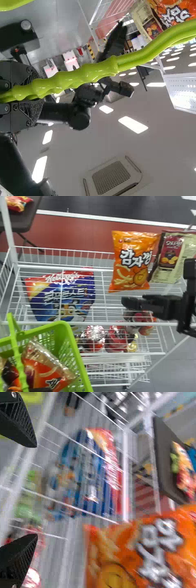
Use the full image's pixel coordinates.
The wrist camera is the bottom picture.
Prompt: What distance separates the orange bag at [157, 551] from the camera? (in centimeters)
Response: about 23.2 cm

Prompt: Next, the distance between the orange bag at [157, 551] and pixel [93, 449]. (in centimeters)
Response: about 32.7 cm

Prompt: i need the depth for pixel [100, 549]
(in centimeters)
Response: about 27.8 cm

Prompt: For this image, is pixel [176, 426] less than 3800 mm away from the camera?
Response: yep

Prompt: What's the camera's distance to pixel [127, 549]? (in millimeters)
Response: about 252 mm

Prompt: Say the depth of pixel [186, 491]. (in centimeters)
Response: about 108.2 cm

